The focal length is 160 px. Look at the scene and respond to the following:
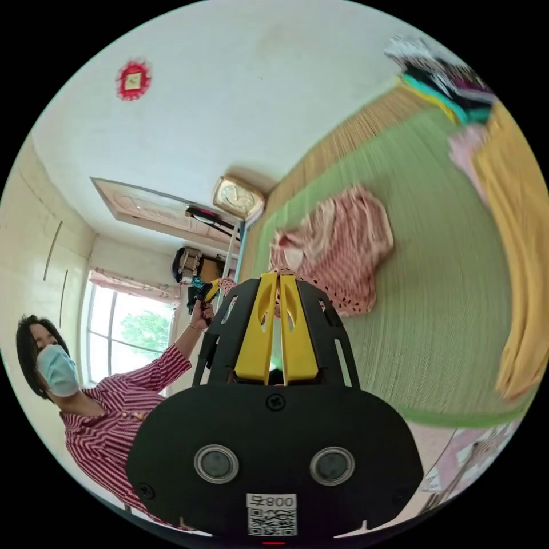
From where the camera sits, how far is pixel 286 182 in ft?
2.92

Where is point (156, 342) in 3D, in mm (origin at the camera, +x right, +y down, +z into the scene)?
(-2599, 1319, 2742)

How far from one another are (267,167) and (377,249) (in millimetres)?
868

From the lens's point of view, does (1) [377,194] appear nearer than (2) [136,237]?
Yes

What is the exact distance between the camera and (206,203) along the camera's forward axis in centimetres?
128.7

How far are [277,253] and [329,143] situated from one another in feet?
2.01

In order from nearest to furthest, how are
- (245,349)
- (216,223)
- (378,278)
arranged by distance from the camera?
(245,349) → (378,278) → (216,223)

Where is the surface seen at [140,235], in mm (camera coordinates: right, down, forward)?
(-2297, -742, 2066)

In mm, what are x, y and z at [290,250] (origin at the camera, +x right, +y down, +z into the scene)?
(54, -126, 678)

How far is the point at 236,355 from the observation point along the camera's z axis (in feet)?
0.22

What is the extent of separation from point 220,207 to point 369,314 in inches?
52.22

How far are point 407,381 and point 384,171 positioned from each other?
20.94 inches

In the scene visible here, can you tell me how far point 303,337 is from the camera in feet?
0.25

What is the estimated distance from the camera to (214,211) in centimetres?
138.9

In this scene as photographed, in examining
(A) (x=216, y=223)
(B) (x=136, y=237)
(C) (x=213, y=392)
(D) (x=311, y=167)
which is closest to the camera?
(C) (x=213, y=392)

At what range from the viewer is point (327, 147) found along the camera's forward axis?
1.957 ft

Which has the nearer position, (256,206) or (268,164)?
(268,164)

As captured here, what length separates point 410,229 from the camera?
281mm

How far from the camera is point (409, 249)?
280mm

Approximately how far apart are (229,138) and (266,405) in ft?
3.47

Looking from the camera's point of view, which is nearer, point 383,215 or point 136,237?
point 383,215

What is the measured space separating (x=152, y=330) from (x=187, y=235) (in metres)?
2.25

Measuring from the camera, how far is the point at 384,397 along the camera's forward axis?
0.24 m
